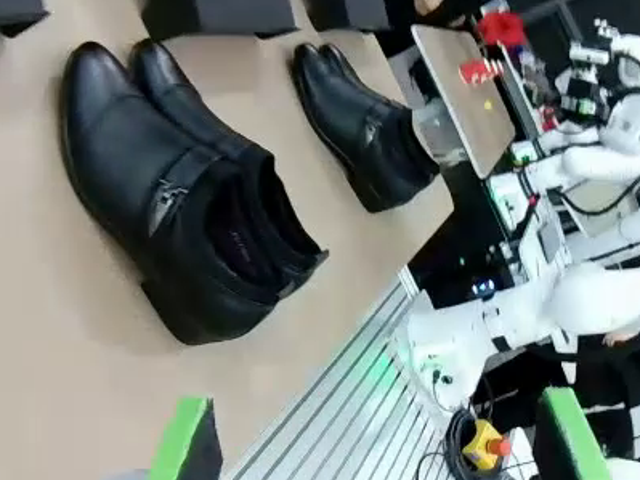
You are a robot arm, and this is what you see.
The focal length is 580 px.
[INFO] pixel x=480, y=426 camera range: 112 centimetres
[INFO] pixel x=174, y=5 z distance from camera: 55 centimetres
[INFO] measured depth of pixel x=34, y=40: 43 centimetres
[INFO] closest between pixel x=380, y=203 and pixel x=76, y=325: pixel x=76, y=325
[INFO] closer to viewer pixel x=267, y=347 vs pixel x=331, y=151: pixel x=267, y=347
[INFO] straight-line distance pixel x=174, y=5 to pixel x=76, y=325: 34 centimetres
